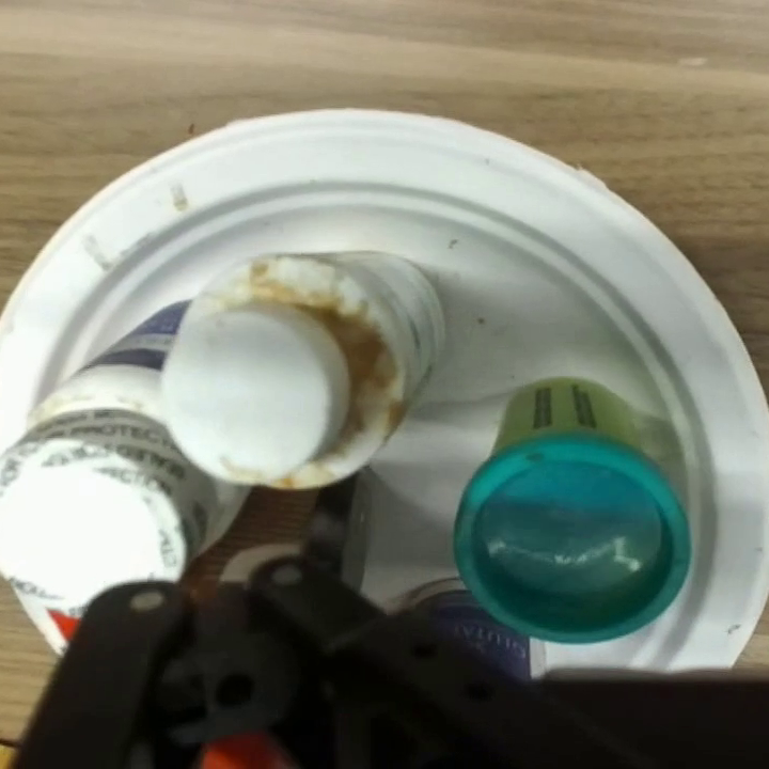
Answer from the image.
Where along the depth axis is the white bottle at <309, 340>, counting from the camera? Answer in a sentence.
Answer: In this image, the depth of the white bottle at <309, 340> is roughly 12.5 cm.
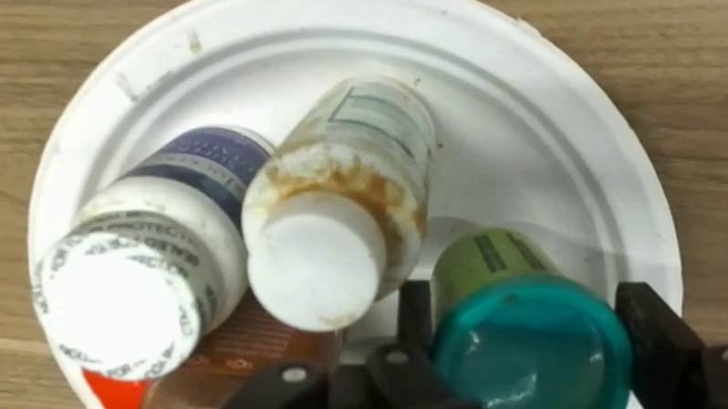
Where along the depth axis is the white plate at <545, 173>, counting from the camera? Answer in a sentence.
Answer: In this image, the depth of the white plate at <545, 173> is roughly 21.4 cm.
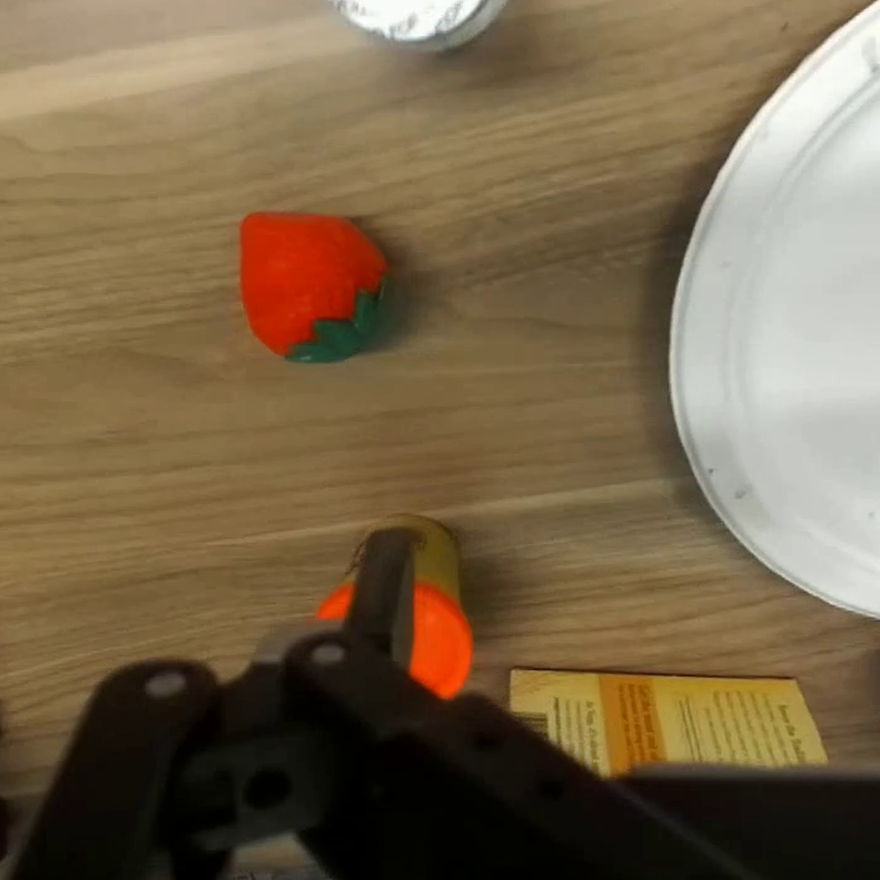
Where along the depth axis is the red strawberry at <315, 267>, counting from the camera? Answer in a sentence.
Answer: In this image, the depth of the red strawberry at <315, 267> is roughly 24.8 cm.
